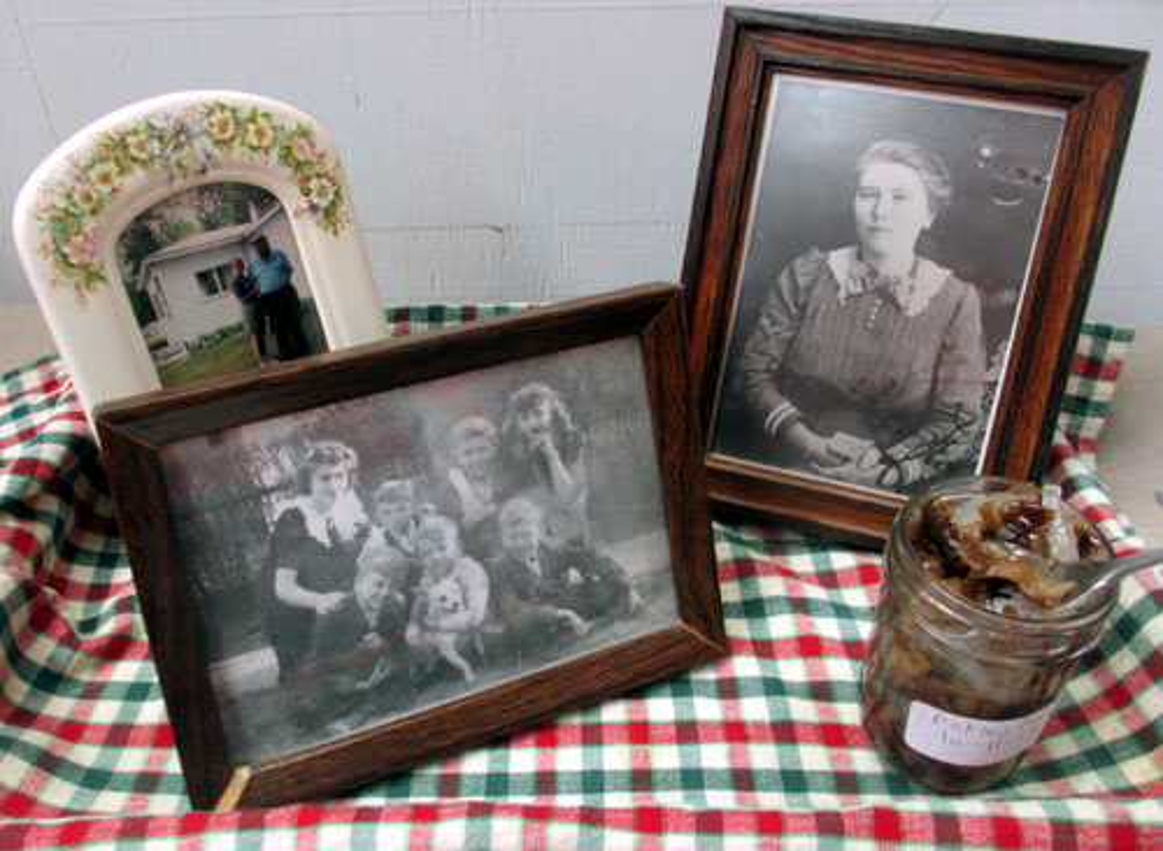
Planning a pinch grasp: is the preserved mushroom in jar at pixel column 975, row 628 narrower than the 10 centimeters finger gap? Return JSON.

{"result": true}

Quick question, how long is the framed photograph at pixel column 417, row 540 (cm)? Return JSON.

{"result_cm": 19.6}

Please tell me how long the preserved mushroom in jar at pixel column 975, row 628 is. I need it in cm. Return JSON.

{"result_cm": 10.3}

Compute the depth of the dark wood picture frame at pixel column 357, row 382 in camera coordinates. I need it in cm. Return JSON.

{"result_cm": 43.1}

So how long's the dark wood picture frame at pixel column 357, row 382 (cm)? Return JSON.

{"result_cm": 19.3}

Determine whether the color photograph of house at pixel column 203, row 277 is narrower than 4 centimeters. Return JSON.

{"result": false}

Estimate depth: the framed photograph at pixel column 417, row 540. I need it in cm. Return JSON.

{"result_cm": 45.5}

